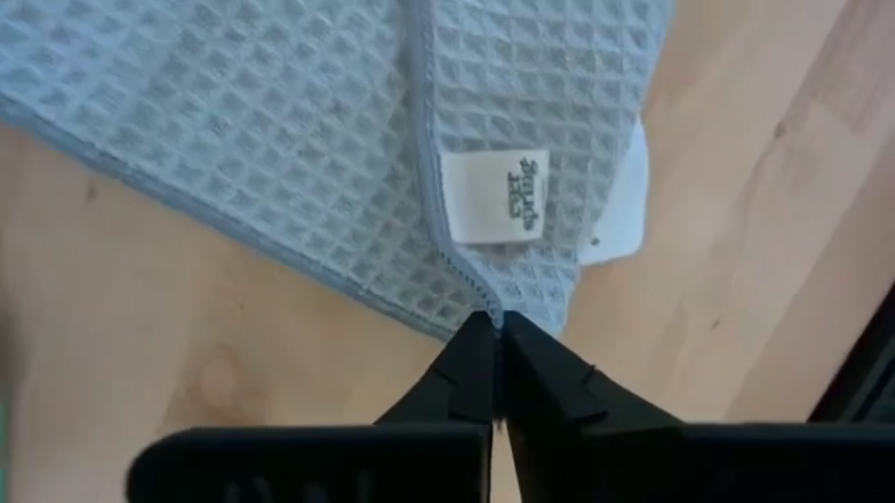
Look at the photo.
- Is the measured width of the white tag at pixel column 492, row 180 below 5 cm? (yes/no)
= Yes.
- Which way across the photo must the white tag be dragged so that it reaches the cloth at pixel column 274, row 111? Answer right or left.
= left
